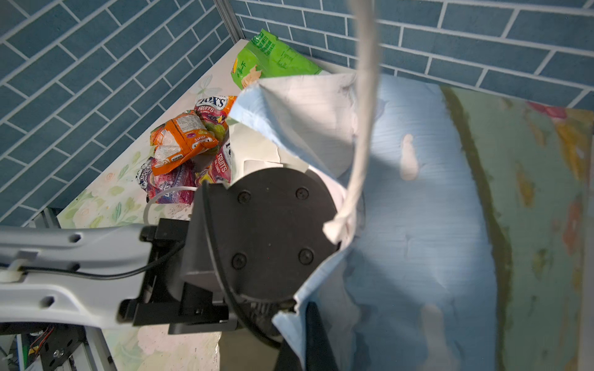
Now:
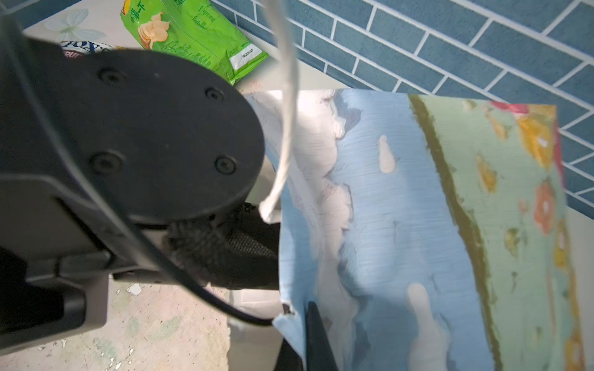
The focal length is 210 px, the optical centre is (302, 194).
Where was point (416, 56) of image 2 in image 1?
[504, 38]
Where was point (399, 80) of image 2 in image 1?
[485, 68]
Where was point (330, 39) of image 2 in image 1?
[398, 46]
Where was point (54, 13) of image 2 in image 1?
[195, 82]
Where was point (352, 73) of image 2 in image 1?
[425, 73]
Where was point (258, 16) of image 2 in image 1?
[329, 44]
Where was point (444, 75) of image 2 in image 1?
[549, 51]
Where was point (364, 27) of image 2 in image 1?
[434, 25]
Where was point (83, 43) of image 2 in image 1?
[210, 98]
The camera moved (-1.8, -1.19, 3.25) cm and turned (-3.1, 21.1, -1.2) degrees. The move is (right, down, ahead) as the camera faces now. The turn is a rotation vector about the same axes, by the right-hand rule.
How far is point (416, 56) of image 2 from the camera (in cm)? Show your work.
Same point in image 1: (504, 38)
Lens distortion: small, but non-square pixels can throw off triangulation
Estimated depth ≈ 35.3 cm
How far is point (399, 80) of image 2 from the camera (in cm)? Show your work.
Same point in image 1: (485, 68)
Lens distortion: small, but non-square pixels can throw off triangulation
Estimated depth ≈ 39.6 cm
